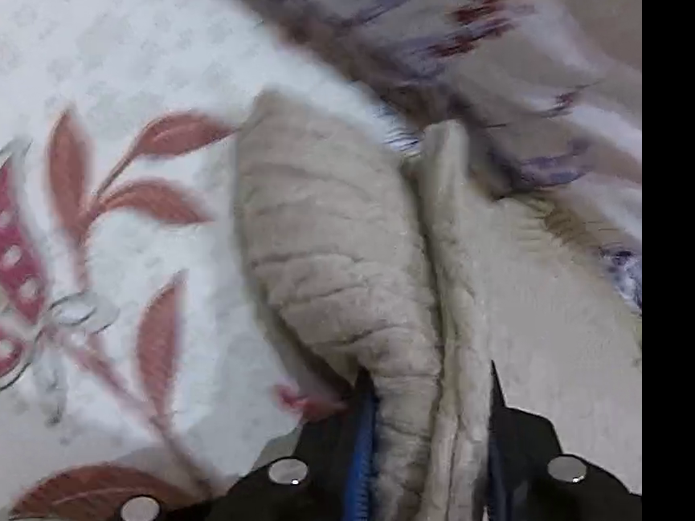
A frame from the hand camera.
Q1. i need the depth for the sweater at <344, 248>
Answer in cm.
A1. around 12.6 cm

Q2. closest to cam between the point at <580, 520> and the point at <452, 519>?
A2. the point at <580, 520>

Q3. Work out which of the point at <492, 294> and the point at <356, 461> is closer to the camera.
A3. the point at <356, 461>

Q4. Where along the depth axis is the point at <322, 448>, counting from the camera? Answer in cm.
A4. around 9.2 cm

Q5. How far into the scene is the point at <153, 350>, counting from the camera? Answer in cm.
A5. around 11.3 cm

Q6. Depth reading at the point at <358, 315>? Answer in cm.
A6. around 11.9 cm

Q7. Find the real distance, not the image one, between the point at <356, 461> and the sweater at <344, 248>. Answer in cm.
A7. around 5.6 cm

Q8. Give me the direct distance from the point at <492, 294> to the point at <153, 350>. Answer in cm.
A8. around 14.3 cm

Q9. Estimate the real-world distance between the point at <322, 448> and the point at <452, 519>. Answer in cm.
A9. around 3.2 cm

